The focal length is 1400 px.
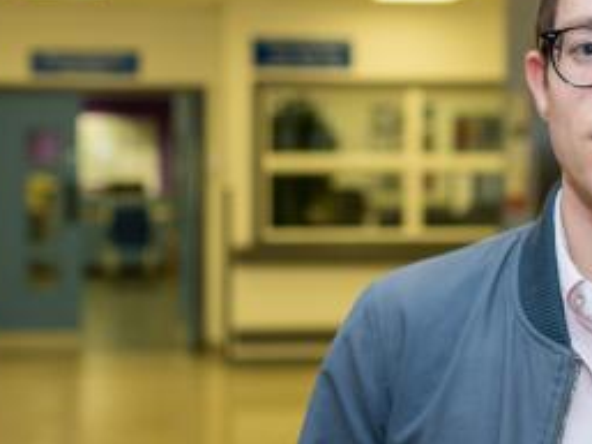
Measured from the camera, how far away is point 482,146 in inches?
479

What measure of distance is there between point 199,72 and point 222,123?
0.56m

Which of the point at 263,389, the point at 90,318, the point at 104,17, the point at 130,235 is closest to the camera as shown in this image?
the point at 263,389

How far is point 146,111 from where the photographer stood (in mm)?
23029

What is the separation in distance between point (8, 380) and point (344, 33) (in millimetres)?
3950

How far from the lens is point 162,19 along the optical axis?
12.3m

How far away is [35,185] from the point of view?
12.7 metres

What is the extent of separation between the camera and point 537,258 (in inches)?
61.3

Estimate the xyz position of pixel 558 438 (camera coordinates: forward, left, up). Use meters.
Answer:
(1.47, -0.28, -0.23)

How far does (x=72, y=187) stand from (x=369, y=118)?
2.80m

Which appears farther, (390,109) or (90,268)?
(90,268)

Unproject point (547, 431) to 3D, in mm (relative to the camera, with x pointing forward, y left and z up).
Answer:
(1467, -264, -221)

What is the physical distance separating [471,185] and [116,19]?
341 cm

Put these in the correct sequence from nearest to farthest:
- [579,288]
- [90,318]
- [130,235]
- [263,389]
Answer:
[579,288] → [263,389] → [90,318] → [130,235]

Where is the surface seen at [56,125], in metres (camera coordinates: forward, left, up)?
(12.63, 2.13, 0.86)

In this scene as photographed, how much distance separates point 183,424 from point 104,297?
8.77 meters

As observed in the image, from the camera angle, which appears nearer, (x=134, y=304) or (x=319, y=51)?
(x=319, y=51)

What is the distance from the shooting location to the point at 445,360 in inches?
60.7

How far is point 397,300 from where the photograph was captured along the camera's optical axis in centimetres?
157

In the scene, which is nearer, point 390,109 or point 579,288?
point 579,288

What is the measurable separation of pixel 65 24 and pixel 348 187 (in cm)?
283

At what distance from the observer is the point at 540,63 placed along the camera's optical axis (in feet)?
5.08

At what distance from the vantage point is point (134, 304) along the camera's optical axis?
54.8ft
